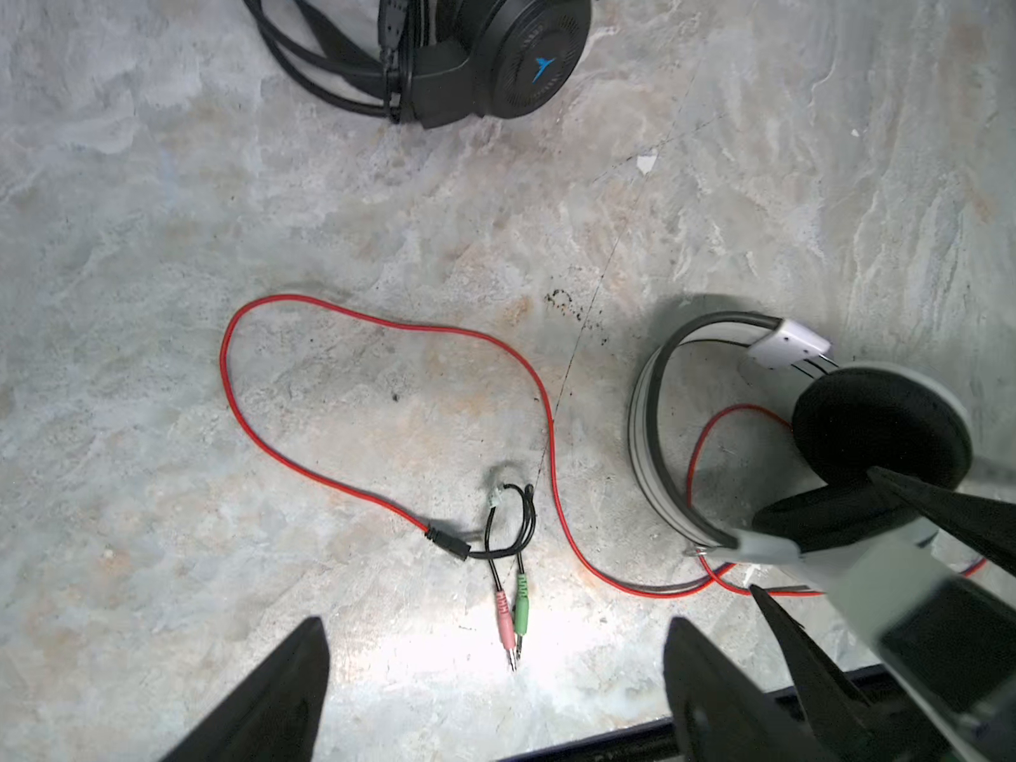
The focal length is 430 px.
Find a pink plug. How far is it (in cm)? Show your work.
Pixel: (501, 599)
Edges: (499, 591), (514, 670)
Apparent span = √((514 - 499)² + (670 - 591)²) = 80 px
Actual span ≈ 5.0 cm
Depth = focal length · actual span / apparent span = 430 · 5.0 / 80 = 26.9 cm
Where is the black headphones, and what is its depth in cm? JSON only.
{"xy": [497, 65], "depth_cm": 25.5}
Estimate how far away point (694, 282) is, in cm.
35.1
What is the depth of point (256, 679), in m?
0.07
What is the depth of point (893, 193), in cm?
42.4
